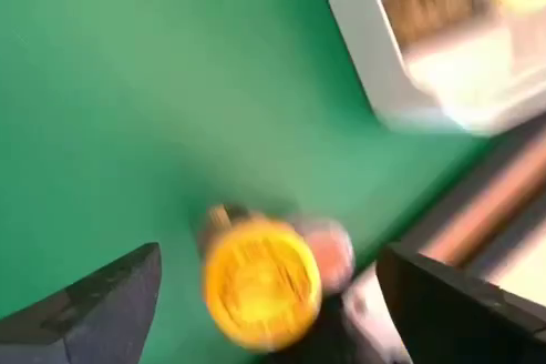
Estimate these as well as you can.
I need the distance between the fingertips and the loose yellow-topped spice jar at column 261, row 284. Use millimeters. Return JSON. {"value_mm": 59}
